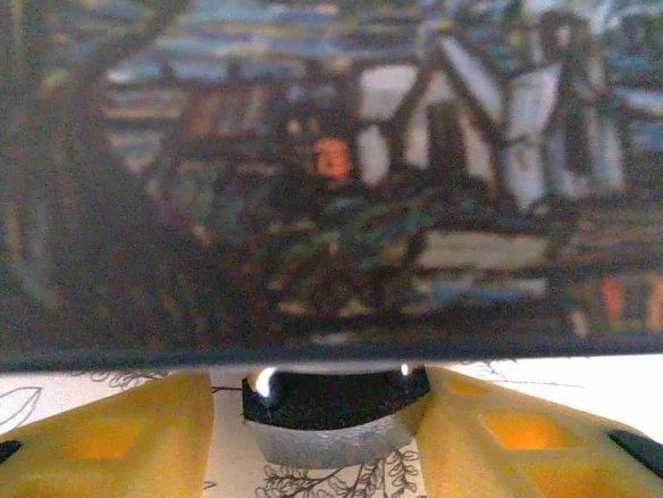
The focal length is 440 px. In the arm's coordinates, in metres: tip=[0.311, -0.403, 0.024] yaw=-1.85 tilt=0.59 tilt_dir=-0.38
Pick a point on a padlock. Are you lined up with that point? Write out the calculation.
Padlock: at (334, 413)
Where the gripper would land: (312, 387)
Offset right in the image ≈ 0.002 m
Offset up in the image ≈ 0.001 m
Image right, in the arm's axes = (cos(yaw), sin(yaw)) = (cos(-1.85), sin(-1.85)) = (-0.276, -0.961)
Image up, in the arm's axes = (-sin(yaw), cos(yaw)) = (0.961, -0.276)
Move = offset right × image right + offset up × image up = 0.002 × (-0.276, -0.961) + 0.001 × (0.961, -0.276) = (0.000, -0.002) m
New position = tip + move = (0.311, -0.403) + (0.000, -0.002) = (0.311, -0.405) m
Length of the move = √(0.000² + (-0.002)²) = 0.002 m
Lined up (within 0.02 m)? 0.002 < 0.02, so yes
